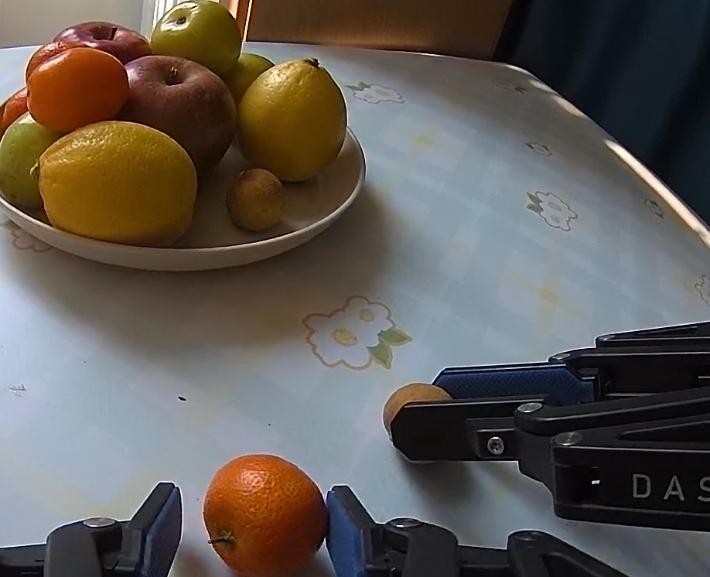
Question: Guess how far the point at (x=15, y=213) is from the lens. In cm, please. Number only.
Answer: 20.0

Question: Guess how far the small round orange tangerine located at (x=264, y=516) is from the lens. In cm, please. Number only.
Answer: 13.0

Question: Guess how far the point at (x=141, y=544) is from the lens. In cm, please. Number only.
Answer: 9.5

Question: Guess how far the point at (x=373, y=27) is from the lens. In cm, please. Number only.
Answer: 56.6

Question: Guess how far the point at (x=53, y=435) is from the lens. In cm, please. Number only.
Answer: 16.7

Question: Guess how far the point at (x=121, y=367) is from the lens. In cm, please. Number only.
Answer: 19.5

